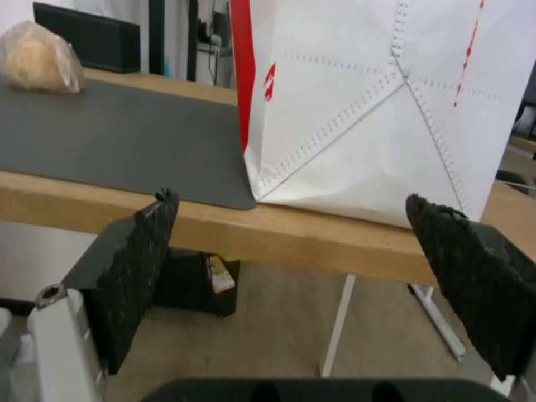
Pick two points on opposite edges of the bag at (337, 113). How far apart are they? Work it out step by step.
Physical size ~ 22.2 cm
Edge pixels: (239, 113), (515, 113)
Apparent size = 515 - 239 = 276 px
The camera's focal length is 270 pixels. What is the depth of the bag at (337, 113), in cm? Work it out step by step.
Depth = focal length * physical size / apparent size = 270 * 22.2 / 276 = 21.7 cm
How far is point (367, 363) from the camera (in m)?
1.184
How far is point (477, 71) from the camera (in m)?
0.199
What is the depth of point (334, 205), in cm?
22.6
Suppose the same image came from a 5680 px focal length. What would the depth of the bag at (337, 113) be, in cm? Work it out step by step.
Depth = focal length * physical size / apparent size = 5680 * 22.2 / 276 = 456.9 cm
